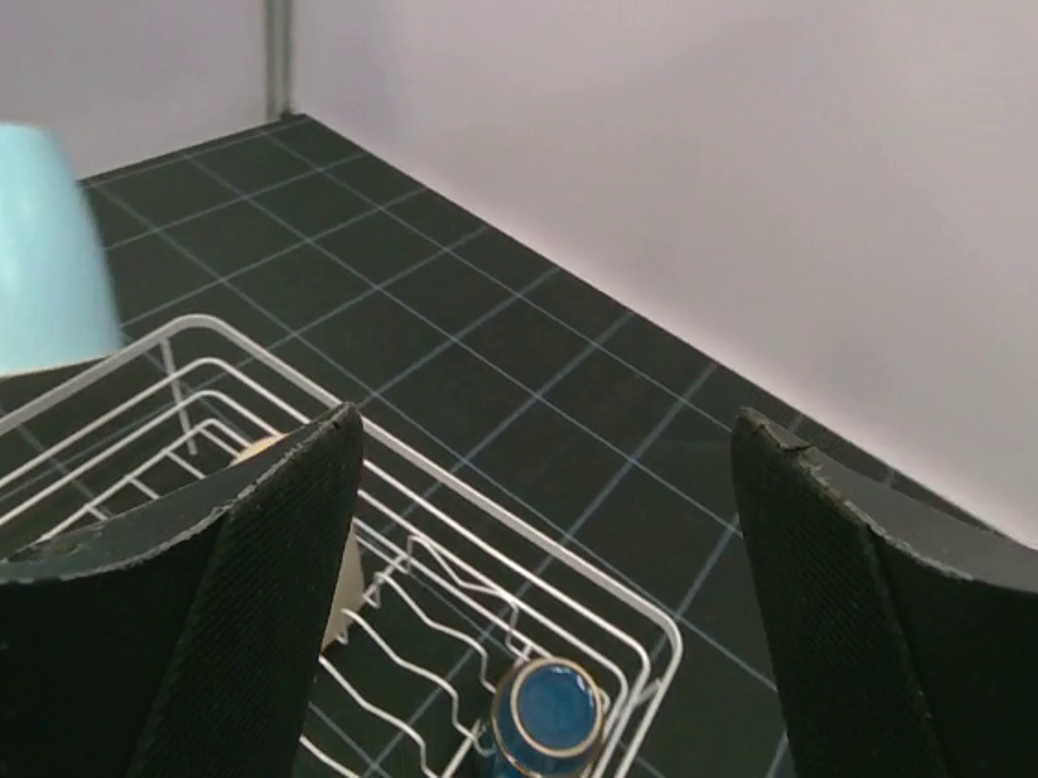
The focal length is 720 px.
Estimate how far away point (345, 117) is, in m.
0.95
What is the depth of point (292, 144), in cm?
91.2
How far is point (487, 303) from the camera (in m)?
0.77
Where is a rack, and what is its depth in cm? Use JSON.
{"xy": [474, 594], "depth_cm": 52.5}
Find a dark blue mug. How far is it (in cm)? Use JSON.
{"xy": [548, 705], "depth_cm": 37.7}
